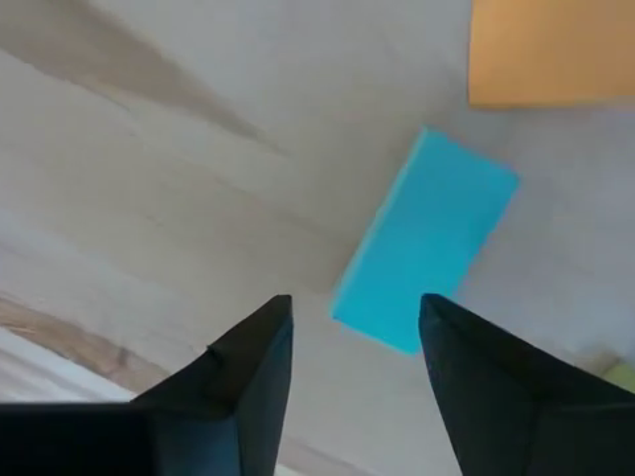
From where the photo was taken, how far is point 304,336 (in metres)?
0.15

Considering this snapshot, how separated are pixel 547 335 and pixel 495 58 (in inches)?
3.43

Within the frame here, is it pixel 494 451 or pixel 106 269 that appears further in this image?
pixel 106 269

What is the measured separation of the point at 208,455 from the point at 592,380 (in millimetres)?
56

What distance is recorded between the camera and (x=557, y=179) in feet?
0.41

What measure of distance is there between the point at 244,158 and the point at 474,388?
9.4 cm

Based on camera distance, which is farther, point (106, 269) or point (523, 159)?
point (106, 269)

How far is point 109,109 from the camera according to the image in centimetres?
13.6

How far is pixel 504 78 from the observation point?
0.11 metres

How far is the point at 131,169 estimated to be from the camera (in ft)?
0.46

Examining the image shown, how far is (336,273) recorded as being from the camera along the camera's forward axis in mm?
140

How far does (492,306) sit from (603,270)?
0.04 meters

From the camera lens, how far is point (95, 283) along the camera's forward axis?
0.15 m

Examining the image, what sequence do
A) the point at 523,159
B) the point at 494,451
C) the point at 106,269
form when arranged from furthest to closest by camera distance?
the point at 106,269
the point at 523,159
the point at 494,451

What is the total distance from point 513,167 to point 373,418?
96 millimetres

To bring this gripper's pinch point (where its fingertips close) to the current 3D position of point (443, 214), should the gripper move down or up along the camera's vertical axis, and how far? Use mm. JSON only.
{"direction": "up", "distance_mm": 26}

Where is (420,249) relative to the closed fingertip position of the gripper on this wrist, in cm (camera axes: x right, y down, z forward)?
(1.7, -1.7, 1.1)

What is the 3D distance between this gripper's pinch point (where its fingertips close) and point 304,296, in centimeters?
3.7

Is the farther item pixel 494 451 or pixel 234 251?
pixel 234 251

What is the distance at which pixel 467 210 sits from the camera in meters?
0.12

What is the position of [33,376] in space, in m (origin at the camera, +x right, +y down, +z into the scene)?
(-0.108, 0.053, 0.163)

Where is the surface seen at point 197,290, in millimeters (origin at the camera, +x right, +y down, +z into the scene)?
(-41, 18, 147)

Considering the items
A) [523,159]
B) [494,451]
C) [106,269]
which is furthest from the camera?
[106,269]

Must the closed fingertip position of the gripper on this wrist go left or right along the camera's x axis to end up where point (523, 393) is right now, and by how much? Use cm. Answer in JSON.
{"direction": "right", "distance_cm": 1.8}

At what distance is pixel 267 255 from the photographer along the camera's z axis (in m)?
0.14

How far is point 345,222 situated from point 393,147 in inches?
1.07

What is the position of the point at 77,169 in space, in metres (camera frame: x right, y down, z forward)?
(-0.079, -0.023, 0.142)
